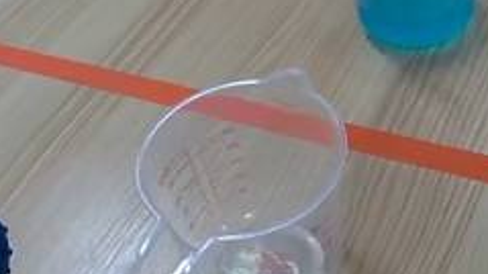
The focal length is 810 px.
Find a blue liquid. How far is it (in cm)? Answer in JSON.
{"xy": [415, 3], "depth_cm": 48.2}
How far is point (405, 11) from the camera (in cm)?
48.7
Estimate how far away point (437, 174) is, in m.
0.440
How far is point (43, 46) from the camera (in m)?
0.581
